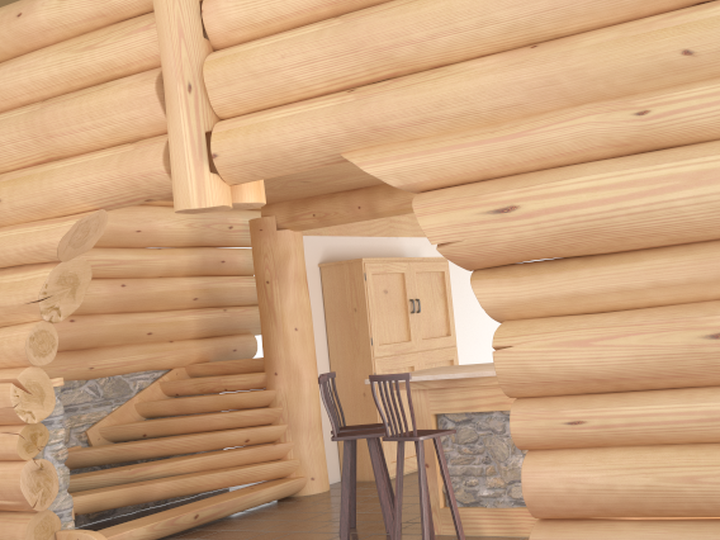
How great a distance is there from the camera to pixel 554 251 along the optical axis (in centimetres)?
631

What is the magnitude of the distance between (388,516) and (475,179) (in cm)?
308

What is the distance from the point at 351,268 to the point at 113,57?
4.48 metres

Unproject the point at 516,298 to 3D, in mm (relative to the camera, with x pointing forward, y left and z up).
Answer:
(6478, -907, -166)

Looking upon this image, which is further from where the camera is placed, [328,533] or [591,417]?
[328,533]

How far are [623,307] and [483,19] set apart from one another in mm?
1835

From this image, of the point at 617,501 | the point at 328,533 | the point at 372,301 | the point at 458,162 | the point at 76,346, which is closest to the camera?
the point at 617,501

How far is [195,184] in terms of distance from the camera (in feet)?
25.3

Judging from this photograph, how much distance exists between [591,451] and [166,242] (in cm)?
706

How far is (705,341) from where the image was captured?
5.72m

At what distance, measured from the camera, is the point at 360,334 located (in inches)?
477

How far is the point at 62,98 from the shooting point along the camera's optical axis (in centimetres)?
864

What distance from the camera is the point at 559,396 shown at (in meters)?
6.38

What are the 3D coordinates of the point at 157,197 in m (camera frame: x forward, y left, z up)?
(8.21, 1.46, 0.52)

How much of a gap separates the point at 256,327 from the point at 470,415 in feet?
17.1

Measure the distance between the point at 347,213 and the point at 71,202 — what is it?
332 centimetres

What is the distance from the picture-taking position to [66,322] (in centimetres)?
1105

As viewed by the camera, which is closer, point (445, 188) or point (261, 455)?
point (445, 188)

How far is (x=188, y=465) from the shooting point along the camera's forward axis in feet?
35.8

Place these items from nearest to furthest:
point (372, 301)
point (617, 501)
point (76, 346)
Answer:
1. point (617, 501)
2. point (76, 346)
3. point (372, 301)

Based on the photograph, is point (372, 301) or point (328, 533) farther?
point (372, 301)

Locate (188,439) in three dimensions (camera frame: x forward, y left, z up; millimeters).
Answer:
(11191, 1706, -1685)

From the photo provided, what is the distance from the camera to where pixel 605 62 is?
19.9 feet
